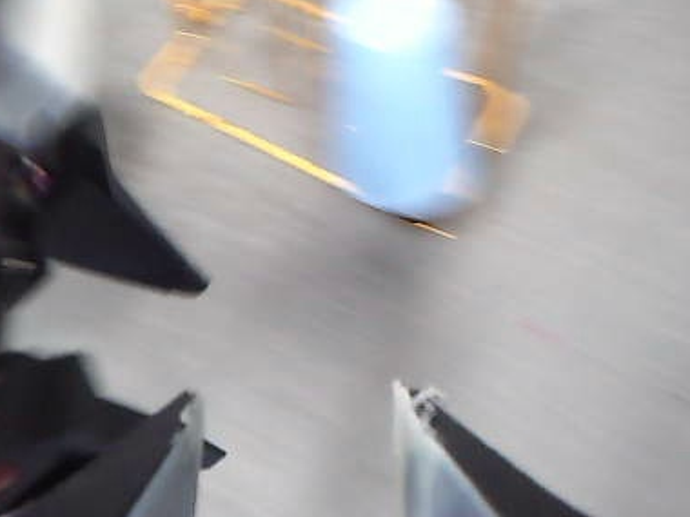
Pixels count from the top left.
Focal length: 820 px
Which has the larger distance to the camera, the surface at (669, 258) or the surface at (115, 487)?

The surface at (669, 258)

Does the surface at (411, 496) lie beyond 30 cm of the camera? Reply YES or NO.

NO

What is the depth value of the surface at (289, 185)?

53.5 cm

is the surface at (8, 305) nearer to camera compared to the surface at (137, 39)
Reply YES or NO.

YES

